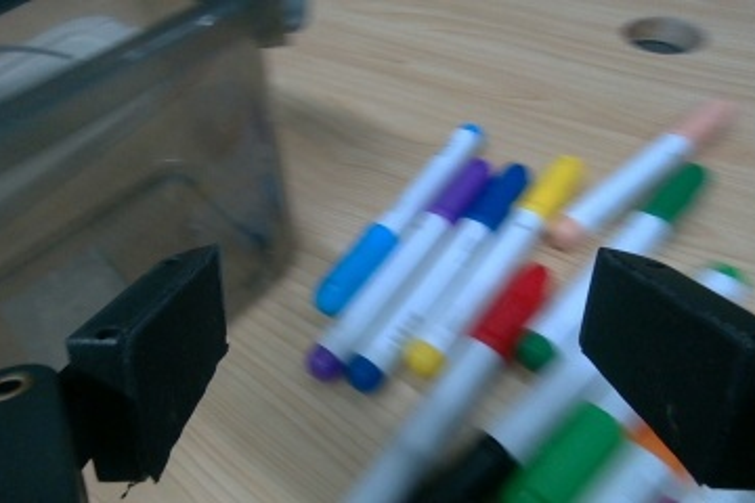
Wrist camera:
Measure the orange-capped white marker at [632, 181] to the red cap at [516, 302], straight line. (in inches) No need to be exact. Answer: 4
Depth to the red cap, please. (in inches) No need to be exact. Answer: 7
